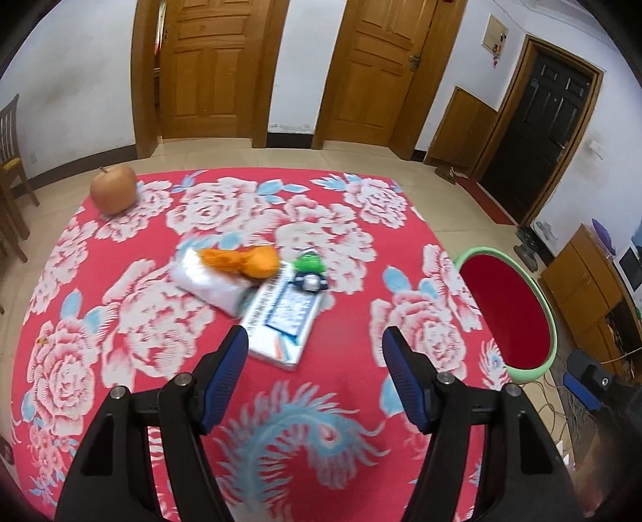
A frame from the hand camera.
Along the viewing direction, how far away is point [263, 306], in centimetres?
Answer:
approximately 18.8 cm
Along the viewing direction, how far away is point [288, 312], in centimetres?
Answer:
approximately 18.9 cm
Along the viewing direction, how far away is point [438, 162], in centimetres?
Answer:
approximately 215.3 cm
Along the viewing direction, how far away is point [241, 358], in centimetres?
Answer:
approximately 10.6 cm
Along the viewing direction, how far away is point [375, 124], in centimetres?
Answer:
approximately 195.5 cm
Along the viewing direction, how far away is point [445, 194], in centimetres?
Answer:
approximately 176.6 cm
